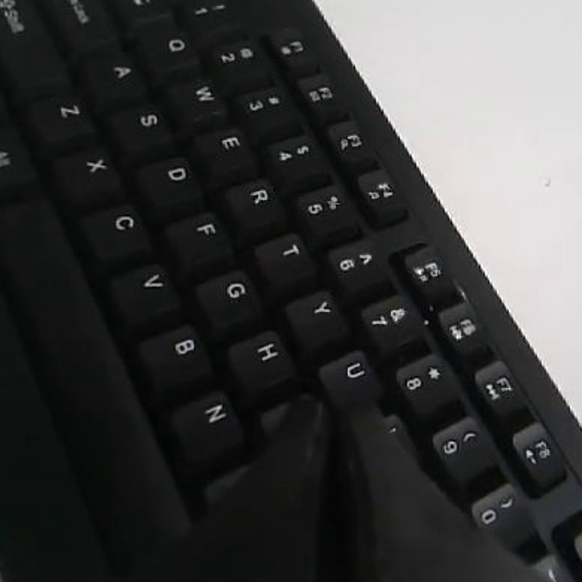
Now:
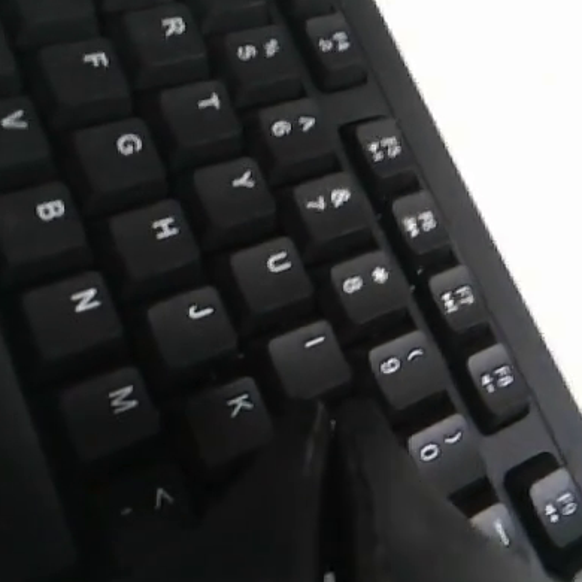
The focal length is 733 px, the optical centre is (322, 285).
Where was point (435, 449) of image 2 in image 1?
[493, 514]
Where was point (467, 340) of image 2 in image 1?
[511, 422]
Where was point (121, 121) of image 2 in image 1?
[228, 272]
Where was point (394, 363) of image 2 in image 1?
[453, 445]
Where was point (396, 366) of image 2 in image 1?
[454, 447]
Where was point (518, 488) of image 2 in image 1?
[565, 543]
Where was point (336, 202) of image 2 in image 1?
[395, 318]
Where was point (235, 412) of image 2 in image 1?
hidden
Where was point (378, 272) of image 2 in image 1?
[433, 372]
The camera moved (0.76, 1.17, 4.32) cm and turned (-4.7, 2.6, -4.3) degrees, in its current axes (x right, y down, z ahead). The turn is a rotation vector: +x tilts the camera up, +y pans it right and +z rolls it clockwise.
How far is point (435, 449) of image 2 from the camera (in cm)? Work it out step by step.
Match in image 1: (493, 514)
Lens distortion: small
With the camera's turn undone = (493, 514) rotated by (4.7, -2.6, 4.3) degrees = (440, 458)
Disparity in y = 458 - 449 = 9 px, too small to triangulate
Depth by eye ≈ 14.9 cm
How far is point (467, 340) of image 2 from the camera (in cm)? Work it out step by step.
Match in image 1: (511, 422)
Lens distortion: small
With the camera's turn undone = (511, 422) rotated by (4.7, -2.6, 4.3) degrees = (466, 372)
Disparity in y = 372 - 340 = 32 px
Pixels from centre = 372 - 285 = 87 px
Depth = (focal length × move down - pixels from centre × move ahead) / disparity = (733 × 1.17 - 87 × 4.32) / 32 = (857.61 - 375.84) / 32 = 481.77 / 32 = 15.1 cm
